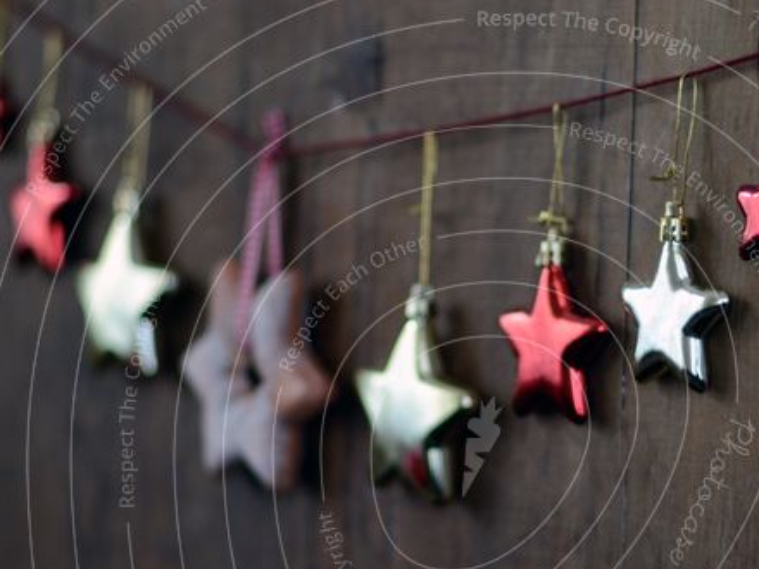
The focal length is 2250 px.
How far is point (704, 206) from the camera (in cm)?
54.5
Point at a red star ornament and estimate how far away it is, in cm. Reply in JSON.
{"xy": [551, 345], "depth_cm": 55.4}
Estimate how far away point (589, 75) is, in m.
0.56
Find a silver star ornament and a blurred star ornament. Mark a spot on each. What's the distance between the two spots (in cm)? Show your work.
Silver star ornament: pixel (416, 407), depth ≈ 56.6 cm
Blurred star ornament: pixel (257, 347), depth ≈ 59.5 cm
Difference in the image plane ≈ 4.6 cm
Depth difference = 59.5 − 56.6 = 2.9 cm
Total distance = √(difference in the image plane² + depth difference²) = √(4.6² + 2.9²) = 5.4 cm
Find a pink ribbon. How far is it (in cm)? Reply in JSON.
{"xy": [261, 221], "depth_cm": 60.4}
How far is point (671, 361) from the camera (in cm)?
54.3
